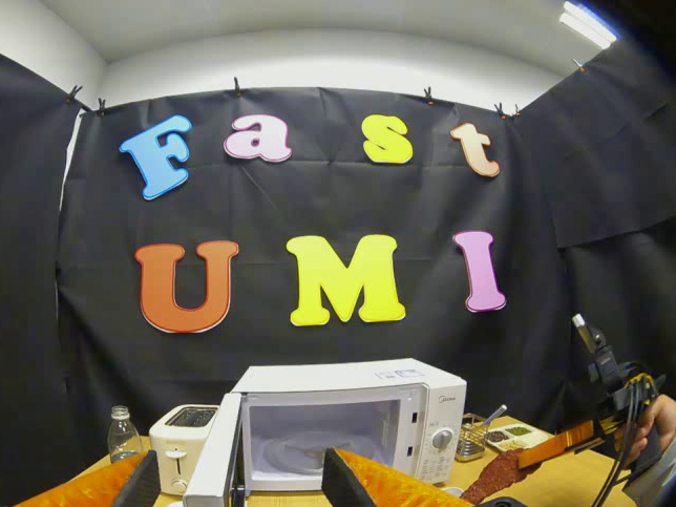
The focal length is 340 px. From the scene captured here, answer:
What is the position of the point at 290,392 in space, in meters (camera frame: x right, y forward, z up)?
(-0.066, 0.469, -0.240)

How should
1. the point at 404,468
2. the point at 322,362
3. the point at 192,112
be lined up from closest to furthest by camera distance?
the point at 404,468 → the point at 322,362 → the point at 192,112

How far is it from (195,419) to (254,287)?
0.480m

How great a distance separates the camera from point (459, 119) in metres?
1.247

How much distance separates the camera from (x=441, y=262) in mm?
1033

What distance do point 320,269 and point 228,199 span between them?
36.8 cm

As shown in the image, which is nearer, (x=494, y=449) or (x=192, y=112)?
(x=494, y=449)

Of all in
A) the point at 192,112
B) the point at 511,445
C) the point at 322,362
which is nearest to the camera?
the point at 511,445

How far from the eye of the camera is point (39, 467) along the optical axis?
431 mm

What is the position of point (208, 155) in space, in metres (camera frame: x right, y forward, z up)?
(-0.400, 1.006, 0.380)

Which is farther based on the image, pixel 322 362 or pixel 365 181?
pixel 365 181

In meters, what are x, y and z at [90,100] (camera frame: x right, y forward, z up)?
(-0.975, 1.028, 0.839)

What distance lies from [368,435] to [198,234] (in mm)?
762

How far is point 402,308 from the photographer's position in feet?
3.212

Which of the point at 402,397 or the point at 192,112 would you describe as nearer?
the point at 402,397

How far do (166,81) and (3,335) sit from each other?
1275mm

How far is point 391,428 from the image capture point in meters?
0.521

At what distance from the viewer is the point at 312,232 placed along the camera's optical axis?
3.279 ft

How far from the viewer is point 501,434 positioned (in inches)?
26.41

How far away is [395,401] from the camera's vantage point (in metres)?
0.522

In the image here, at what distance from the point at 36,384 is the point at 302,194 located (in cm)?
101.0

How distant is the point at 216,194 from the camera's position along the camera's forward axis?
97.4 cm

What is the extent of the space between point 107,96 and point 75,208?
69.3 cm
